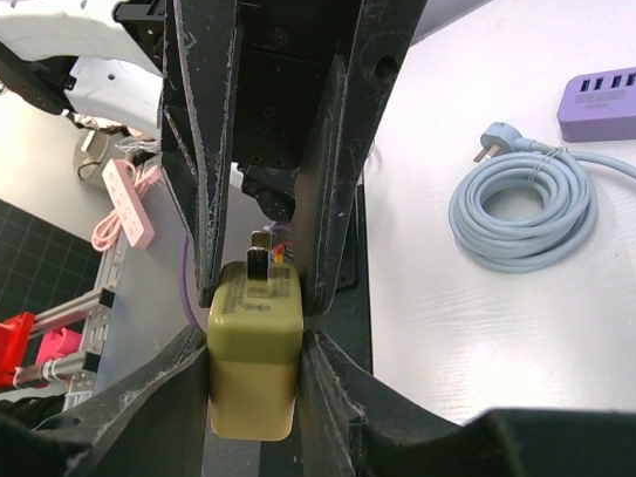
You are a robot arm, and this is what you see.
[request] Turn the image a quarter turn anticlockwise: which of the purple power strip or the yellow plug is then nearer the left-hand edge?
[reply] the purple power strip
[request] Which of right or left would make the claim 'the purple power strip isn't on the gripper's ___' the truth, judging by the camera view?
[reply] left
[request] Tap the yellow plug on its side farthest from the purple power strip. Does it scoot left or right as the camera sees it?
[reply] right
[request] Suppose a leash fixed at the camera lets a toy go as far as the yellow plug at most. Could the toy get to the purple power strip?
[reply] no
